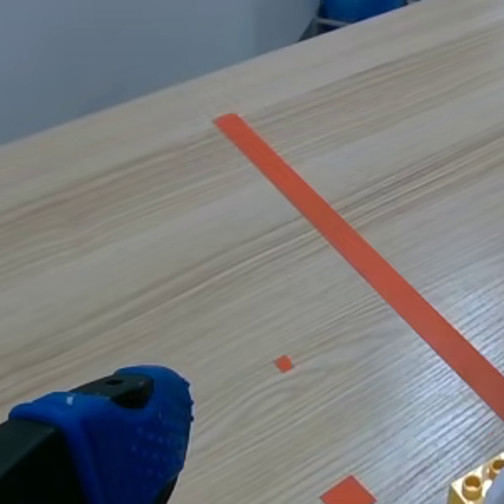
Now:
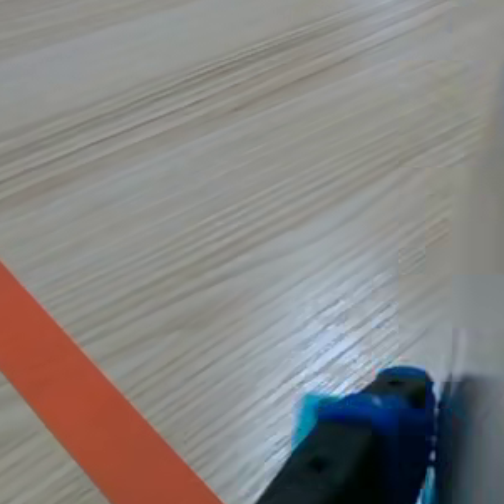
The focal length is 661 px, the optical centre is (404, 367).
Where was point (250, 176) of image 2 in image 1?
[493, 212]
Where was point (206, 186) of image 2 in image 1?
[471, 216]
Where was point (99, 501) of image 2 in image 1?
[439, 359]
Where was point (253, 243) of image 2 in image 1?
[498, 248]
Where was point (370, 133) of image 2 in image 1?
out of view
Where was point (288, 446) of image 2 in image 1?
out of view
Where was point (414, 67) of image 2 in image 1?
out of view
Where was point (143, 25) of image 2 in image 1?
[425, 119]
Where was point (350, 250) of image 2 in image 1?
out of view
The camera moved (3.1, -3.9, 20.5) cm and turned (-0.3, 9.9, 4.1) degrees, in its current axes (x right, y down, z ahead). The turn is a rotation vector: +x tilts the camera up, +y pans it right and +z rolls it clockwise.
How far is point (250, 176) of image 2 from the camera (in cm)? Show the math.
Match in image 1: (493, 212)
Lens distortion: small
Without the rotation = (493, 212) rotated by (0.3, -9.9, -4.1) degrees = (367, 208)
Disparity in x = 367 - 250 = 117 px
Pixels from centre = 367 - 404 = -37 px
Depth = (focal length * move right - pixels from centre * move ahead) / disparity = (661 * 3.1 - (-37) * 20.5) / 117 = (2049.1 - (-758.5)) / 117 = 2807.6 / 117 = 24.0 cm
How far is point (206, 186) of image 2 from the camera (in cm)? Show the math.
Match in image 1: (471, 216)
Lens distortion: small
Without the rotation = (471, 216) rotated by (0.3, -9.9, -4.1) degrees = (345, 212)
Disparity in x = 345 - 206 = 139 px
Pixels from centre = 345 - 404 = -59 px
Depth = (focal length * move right - pixels from centre * move ahead) / disparity = (661 * 3.1 - (-59) * 20.5) / 139 = (2049.1 - (-1209.5)) / 139 = 3258.6 / 139 = 23.4 cm
